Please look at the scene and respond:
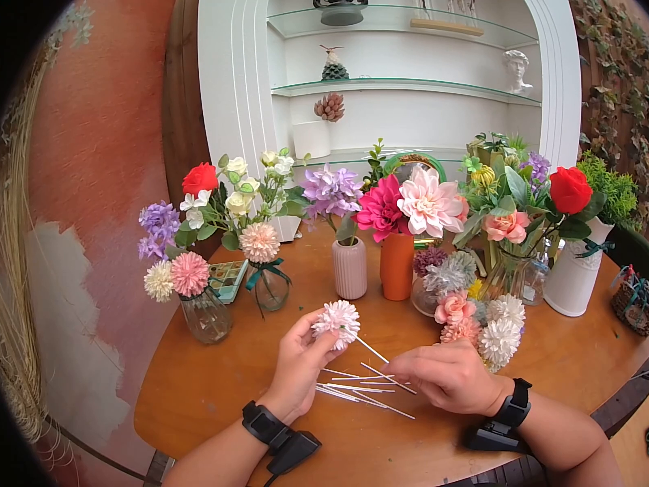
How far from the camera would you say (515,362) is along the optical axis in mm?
275

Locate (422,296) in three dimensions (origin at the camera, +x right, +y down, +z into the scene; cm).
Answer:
(17.8, 9.7, 42.3)

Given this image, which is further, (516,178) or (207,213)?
(207,213)

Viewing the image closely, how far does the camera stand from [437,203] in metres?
0.307

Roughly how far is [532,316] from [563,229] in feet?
0.754

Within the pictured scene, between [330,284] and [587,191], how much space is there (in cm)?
48.8

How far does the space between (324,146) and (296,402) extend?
0.616 m

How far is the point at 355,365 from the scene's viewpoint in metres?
0.343

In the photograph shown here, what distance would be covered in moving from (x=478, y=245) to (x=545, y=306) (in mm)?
250

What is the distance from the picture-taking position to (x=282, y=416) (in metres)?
0.232

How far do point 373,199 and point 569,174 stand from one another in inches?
10.93

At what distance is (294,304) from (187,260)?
0.767 feet

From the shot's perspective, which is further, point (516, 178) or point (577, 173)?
point (516, 178)

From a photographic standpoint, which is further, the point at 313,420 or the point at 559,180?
the point at 313,420

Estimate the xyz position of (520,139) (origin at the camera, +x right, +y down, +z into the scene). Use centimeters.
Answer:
(45.6, -26.1, 42.1)

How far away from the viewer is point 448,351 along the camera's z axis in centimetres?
20.1

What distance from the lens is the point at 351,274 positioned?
1.440ft

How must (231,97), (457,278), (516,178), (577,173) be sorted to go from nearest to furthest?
(577,173) < (516,178) < (457,278) < (231,97)

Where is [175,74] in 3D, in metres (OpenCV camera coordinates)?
(-0.577, -0.626, 0.642)

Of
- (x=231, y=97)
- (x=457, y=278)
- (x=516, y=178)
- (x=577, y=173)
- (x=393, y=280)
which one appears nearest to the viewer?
(x=577, y=173)

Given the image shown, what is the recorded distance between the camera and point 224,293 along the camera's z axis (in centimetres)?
50.4

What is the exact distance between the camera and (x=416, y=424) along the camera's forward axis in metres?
0.243

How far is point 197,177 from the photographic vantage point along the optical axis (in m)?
0.342
